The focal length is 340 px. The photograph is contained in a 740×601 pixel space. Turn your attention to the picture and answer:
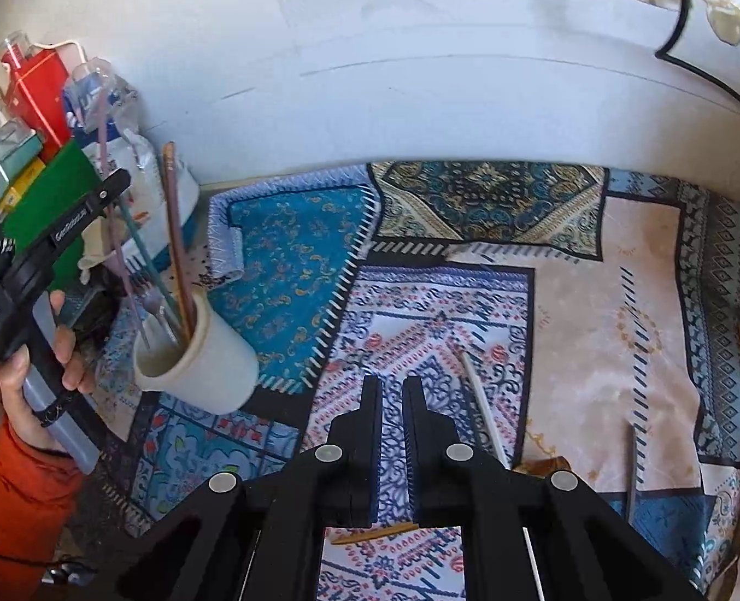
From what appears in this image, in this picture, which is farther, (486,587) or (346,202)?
(346,202)

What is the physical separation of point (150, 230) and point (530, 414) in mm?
445

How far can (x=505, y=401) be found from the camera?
23.4cm

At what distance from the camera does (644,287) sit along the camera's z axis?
247mm

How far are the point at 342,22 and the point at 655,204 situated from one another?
1.120 feet

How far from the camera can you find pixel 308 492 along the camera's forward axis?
6.5 cm

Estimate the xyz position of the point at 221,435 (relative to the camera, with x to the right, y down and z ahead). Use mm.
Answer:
(-143, 128, 281)

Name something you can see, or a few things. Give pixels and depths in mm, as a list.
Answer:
- cream cup [199, 353]: 228 mm

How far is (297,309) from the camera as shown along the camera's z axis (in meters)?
0.34

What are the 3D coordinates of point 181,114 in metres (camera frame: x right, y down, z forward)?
(-0.254, -0.247, 0.349)

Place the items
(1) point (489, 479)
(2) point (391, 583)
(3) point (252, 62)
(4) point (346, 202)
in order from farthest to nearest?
(4) point (346, 202)
(3) point (252, 62)
(2) point (391, 583)
(1) point (489, 479)

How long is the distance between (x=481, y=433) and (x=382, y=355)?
10.4cm

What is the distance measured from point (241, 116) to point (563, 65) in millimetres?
341

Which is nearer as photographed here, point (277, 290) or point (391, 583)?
point (391, 583)

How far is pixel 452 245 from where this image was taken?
13.01 inches

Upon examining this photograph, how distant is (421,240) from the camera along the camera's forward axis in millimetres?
344

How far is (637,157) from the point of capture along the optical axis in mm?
220

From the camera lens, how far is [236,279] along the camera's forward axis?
387 mm
